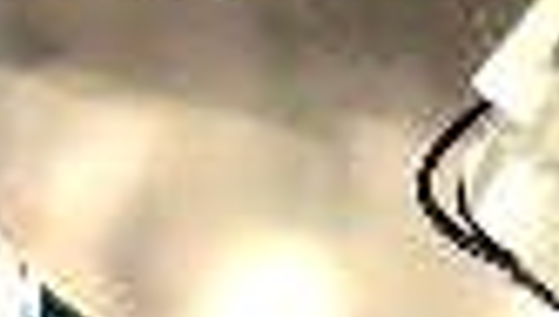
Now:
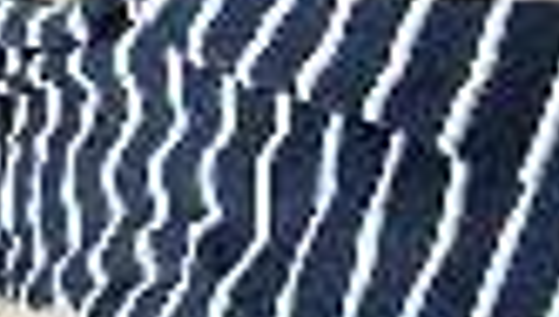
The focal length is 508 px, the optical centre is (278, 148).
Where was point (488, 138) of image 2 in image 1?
moved
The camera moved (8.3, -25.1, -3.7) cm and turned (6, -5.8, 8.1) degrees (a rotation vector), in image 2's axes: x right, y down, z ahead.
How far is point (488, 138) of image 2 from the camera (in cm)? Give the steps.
Match in image 1: it moved, so can't triangulate
Depth by eye ≈ 15.5 cm
